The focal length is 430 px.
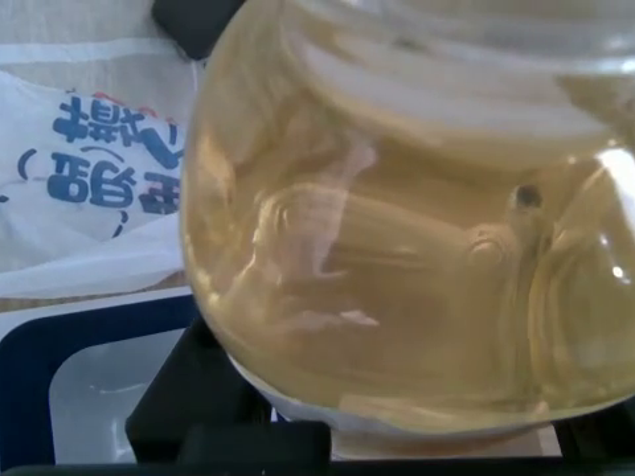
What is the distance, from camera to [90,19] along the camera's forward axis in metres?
0.223

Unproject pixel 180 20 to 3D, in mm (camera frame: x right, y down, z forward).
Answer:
(-71, -114, 232)

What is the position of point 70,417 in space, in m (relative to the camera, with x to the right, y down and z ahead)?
(-0.069, 0.051, 0.128)

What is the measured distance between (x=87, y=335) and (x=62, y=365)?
10mm

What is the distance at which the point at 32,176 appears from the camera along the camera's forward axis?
18.5 cm

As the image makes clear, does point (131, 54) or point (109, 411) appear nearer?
point (109, 411)

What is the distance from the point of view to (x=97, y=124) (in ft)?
0.673

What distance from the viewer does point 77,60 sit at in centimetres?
21.3

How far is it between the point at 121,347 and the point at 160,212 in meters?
0.087

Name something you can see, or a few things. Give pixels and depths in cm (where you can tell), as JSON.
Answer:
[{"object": "bottle", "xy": [467, 238]}, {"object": "scanner", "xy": [69, 384], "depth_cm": 13.0}, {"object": "shopping bag", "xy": [56, 146], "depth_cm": 19.3}]

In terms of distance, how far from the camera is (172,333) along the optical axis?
148 mm

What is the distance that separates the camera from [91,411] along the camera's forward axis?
132 mm

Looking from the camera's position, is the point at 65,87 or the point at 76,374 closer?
the point at 76,374

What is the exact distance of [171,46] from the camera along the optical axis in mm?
247

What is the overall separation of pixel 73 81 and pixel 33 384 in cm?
14.4

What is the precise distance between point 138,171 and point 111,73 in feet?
0.176

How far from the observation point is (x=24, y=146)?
18.7cm
